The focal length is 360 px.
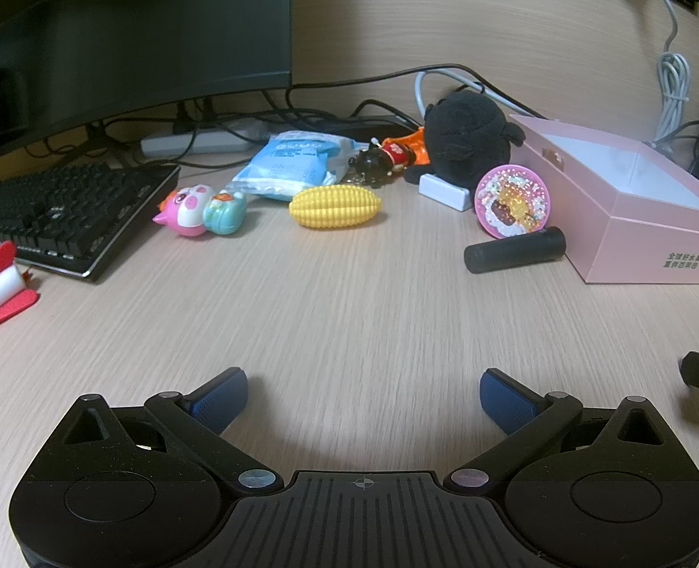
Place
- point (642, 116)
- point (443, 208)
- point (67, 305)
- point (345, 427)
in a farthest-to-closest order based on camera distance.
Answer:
point (642, 116), point (443, 208), point (67, 305), point (345, 427)

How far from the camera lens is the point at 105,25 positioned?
0.257m

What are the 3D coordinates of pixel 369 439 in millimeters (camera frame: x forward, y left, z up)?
(133, -8, -61)

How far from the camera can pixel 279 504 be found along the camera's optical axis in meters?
0.053

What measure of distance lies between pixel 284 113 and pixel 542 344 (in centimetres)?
37.8

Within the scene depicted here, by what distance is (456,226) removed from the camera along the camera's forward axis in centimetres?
25.8

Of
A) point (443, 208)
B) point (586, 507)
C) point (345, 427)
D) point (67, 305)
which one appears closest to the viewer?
point (586, 507)

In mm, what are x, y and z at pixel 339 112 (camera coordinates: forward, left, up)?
(427, 14, 221)

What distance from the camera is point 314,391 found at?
0.497 feet

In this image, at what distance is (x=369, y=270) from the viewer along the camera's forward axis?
218 mm

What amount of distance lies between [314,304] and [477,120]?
17.5 cm

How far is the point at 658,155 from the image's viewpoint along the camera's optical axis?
10.77 inches

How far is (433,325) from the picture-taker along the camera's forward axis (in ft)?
0.591

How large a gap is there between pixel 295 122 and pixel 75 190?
27.4 cm

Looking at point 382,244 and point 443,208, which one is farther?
point 443,208

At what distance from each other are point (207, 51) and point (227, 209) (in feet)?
0.623

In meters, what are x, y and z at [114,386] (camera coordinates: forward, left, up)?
(0.149, 0.120, -0.052)

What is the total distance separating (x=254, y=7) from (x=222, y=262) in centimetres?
24.3

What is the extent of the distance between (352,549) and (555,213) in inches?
10.53

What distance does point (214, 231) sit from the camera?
24.4cm

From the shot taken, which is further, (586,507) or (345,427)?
(345,427)

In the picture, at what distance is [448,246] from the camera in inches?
9.33

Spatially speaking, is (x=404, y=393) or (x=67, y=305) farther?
(x=67, y=305)
